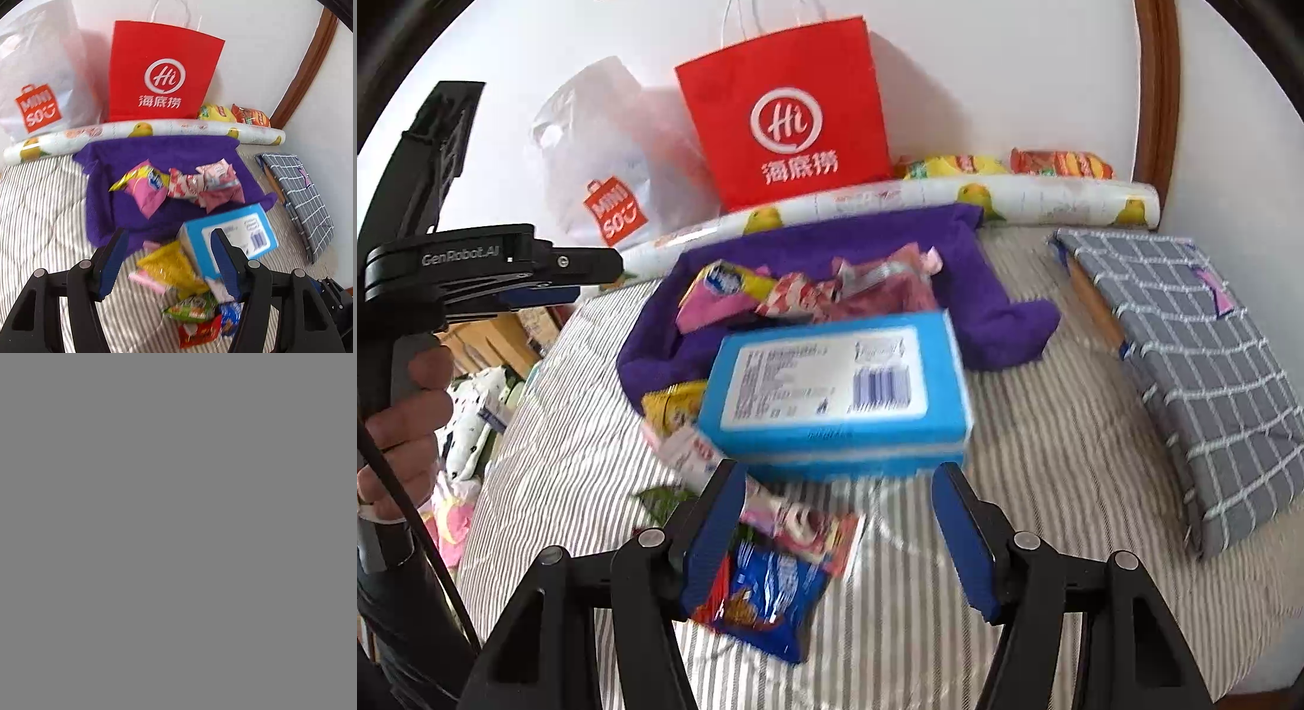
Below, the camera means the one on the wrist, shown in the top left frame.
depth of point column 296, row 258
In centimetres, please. About 28.2 centimetres from the camera.
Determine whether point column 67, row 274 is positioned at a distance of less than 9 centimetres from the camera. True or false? True.
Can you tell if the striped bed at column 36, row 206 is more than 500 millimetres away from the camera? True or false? False.
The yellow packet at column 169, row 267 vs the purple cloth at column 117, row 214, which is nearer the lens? I'd say the yellow packet.
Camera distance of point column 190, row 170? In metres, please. That's 0.356 metres.
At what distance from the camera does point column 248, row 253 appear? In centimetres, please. It's roughly 20.9 centimetres from the lens.
